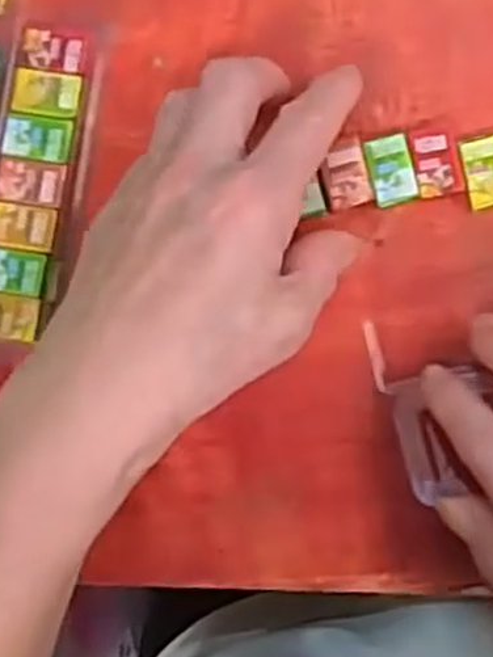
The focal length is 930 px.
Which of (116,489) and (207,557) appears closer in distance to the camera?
(116,489)

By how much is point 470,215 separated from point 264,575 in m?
0.16

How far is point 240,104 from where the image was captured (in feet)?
1.01

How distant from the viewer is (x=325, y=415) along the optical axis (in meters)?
0.35

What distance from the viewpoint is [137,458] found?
282mm

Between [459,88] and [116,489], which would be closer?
[116,489]

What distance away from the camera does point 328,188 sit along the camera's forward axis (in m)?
0.35

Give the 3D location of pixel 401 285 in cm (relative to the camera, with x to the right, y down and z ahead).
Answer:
(5.9, -1.6, 35.0)

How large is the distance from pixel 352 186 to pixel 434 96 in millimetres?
48

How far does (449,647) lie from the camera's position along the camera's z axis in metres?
0.35

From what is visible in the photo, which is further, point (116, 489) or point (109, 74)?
point (109, 74)

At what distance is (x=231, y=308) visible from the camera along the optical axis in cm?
28.9

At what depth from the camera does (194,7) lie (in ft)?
1.22

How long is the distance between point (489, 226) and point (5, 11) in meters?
0.21

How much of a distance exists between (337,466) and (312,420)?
0.02 m

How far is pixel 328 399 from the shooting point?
34.8 cm

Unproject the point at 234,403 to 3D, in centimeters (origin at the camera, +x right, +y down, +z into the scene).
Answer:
(-0.4, 2.9, 35.5)

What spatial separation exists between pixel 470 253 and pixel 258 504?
124 mm

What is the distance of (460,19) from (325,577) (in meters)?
0.22

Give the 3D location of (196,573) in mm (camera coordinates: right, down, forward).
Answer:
(-19, 94, 358)

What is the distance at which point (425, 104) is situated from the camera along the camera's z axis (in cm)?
35.4
